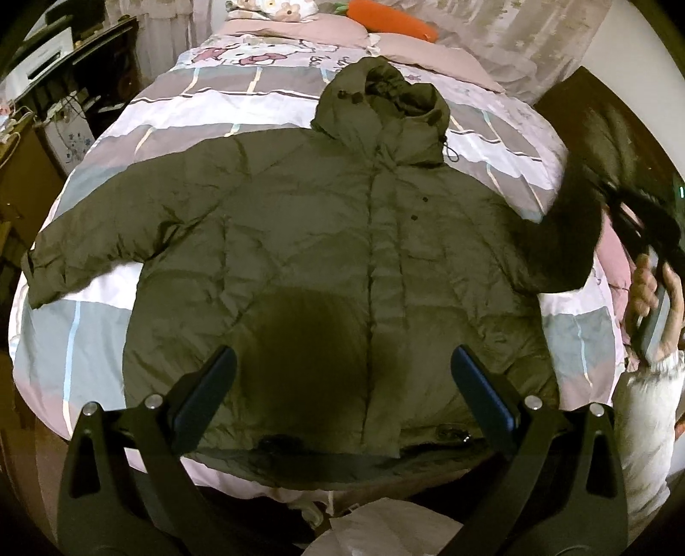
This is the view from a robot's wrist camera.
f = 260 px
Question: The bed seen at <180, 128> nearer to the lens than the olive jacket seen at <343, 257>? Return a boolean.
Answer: false

